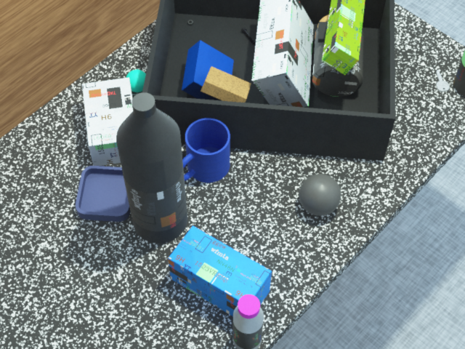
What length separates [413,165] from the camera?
4.568ft

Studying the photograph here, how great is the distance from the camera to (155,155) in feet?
3.65

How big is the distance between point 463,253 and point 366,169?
0.76 m

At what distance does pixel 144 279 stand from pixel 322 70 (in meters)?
0.46

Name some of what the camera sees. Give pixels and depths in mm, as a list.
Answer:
- ball [136, 80]: 1440 mm
- key [442, 83]: 1480 mm

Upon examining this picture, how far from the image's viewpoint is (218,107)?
4.312 ft

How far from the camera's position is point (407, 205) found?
210.9 centimetres

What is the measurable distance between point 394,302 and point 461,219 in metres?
0.29

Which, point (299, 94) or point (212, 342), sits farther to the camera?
point (299, 94)

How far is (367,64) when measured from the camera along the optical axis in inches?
59.20

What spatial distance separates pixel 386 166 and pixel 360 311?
2.159 ft

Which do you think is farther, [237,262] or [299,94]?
[299,94]

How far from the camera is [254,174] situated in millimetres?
1381

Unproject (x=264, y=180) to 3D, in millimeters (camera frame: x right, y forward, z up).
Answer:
(52, 1375, -10)

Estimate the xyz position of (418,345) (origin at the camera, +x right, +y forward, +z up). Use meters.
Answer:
(0.426, 1.911, -0.393)

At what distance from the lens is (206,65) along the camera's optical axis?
1423 millimetres

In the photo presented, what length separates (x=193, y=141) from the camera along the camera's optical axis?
1372mm

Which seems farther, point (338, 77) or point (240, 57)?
point (240, 57)
